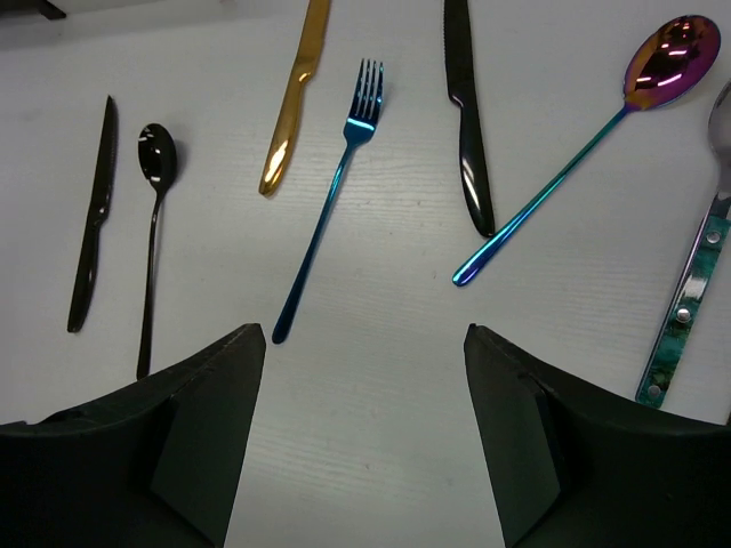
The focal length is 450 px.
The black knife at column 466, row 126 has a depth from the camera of 304 mm.
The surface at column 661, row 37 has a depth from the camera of 258 mm.
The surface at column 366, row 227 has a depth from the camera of 320 mm.
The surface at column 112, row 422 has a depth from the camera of 68 mm.
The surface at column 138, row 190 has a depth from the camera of 387 mm.
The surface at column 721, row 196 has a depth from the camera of 255 mm.
